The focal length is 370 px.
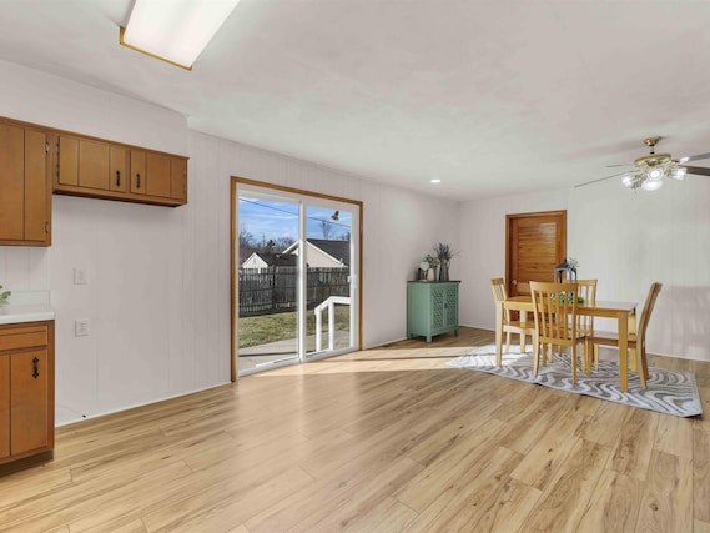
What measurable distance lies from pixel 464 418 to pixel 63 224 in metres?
3.40

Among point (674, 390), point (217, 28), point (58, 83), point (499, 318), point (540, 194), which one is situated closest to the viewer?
point (217, 28)

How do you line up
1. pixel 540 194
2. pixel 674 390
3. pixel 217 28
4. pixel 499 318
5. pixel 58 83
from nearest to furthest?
pixel 217 28, pixel 58 83, pixel 674 390, pixel 499 318, pixel 540 194

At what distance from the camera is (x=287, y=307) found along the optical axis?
4.39 meters

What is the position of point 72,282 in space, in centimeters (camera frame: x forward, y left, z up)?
(276, 214, -12)

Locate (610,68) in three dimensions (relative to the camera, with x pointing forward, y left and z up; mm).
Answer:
(2313, -1597, 1239)

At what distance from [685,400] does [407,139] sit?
344 cm

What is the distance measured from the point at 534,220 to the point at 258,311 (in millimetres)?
4904

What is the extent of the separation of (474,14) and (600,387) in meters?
3.48

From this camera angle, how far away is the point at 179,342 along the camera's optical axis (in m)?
3.35

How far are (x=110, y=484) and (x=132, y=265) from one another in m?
1.68

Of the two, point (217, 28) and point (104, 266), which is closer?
point (217, 28)

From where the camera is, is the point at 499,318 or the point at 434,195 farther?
the point at 434,195

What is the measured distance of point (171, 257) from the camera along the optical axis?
130 inches

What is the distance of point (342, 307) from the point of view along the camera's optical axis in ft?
16.7

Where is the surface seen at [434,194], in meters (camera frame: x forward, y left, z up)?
(6.38, -1.38, 1.25)

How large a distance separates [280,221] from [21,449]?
2.91m

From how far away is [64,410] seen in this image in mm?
2720

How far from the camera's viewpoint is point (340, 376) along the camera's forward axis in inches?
158

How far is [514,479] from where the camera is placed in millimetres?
2099

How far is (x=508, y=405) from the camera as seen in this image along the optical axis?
3.20m

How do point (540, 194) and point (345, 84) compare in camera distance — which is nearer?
point (345, 84)

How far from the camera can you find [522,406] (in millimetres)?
3168
